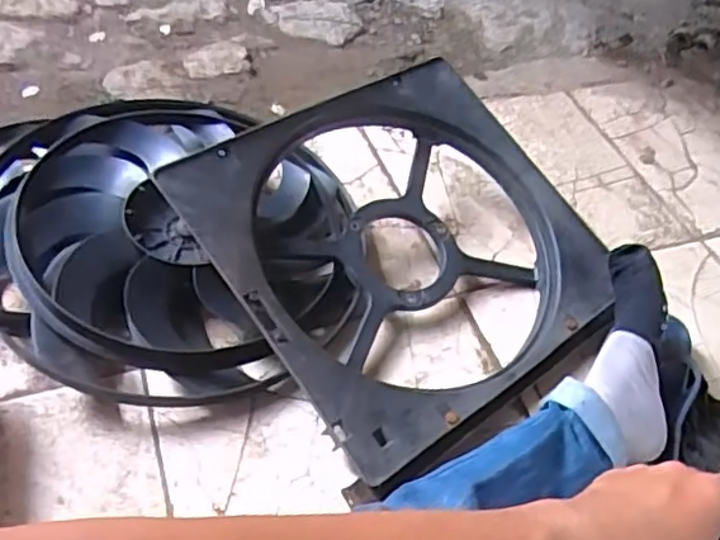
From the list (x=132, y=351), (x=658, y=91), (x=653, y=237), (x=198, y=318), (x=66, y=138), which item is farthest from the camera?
(x=658, y=91)

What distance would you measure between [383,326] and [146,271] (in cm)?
29.6

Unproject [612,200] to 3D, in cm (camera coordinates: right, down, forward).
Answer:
(39.5, -10.8, 112.0)

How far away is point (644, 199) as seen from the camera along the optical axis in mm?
1120

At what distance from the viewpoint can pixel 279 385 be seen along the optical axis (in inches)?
33.15

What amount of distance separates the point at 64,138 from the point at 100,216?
152mm

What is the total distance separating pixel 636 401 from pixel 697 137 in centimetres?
66.5

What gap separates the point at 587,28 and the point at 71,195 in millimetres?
1053

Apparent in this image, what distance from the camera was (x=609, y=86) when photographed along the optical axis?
1314 millimetres

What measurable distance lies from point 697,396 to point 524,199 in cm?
32.7

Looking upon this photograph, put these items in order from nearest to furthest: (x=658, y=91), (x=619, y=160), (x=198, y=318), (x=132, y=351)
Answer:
(x=132, y=351) → (x=198, y=318) → (x=619, y=160) → (x=658, y=91)

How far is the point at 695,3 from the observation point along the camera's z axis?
1.509 m

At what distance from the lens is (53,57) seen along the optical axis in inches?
48.63

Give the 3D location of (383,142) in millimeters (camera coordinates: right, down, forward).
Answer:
(38, -206, 1173)

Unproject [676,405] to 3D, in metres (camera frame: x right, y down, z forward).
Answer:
(0.364, 0.156, 0.824)

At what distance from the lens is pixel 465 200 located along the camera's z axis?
110.3cm

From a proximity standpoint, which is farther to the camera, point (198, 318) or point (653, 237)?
point (653, 237)

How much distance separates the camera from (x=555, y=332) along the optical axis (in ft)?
2.905

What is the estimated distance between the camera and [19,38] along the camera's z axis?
122.8 centimetres

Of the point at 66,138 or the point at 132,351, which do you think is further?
the point at 66,138

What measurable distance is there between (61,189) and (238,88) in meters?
0.435

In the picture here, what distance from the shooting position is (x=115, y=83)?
3.922 feet

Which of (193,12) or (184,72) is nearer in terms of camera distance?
(184,72)
